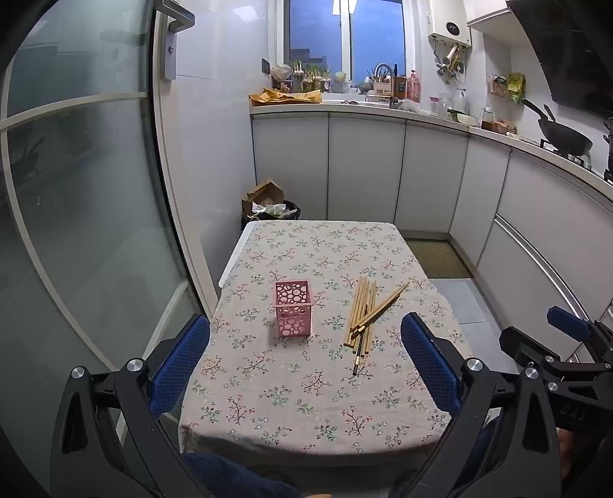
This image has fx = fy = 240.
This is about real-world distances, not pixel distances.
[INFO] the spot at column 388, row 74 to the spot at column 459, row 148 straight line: 30.3 inches
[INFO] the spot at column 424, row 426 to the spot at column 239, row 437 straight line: 12.5 inches
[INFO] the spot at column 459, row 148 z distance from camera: 40.9 inches
